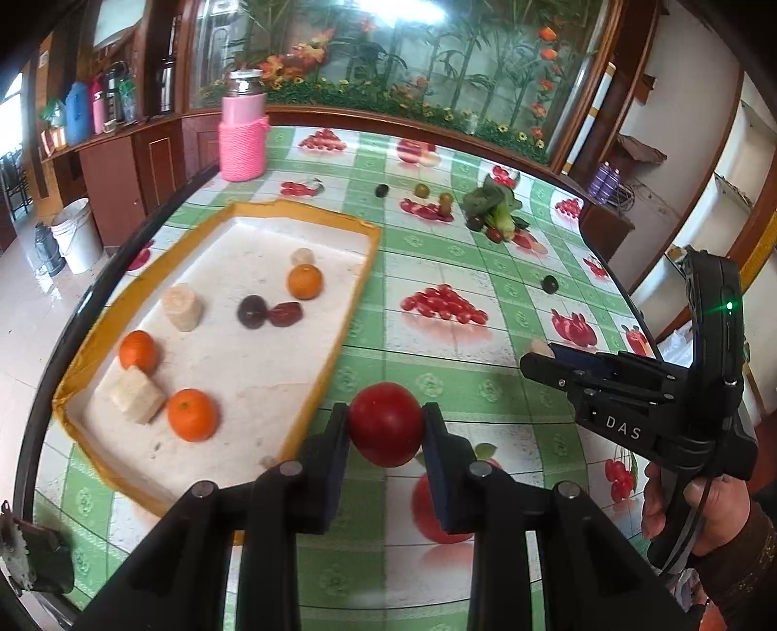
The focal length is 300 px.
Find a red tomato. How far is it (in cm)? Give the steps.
Pixel: (384, 415)
Endpoints: (348, 424), (422, 424)
Size in the image = 422 − 348 = 74 px
Actual size ≈ 2.7 cm
Distance = focal length × actual size ÷ size in the image = 300 × 2.7 ÷ 74 = 10.9 cm
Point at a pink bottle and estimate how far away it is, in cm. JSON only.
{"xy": [244, 125], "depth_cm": 31.6}
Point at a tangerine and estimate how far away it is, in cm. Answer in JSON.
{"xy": [193, 415], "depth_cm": 15.1}
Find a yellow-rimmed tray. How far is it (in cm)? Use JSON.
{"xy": [265, 377], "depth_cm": 20.8}
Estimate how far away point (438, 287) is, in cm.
31.6
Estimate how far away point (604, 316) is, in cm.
38.2
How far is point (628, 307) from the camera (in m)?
0.430
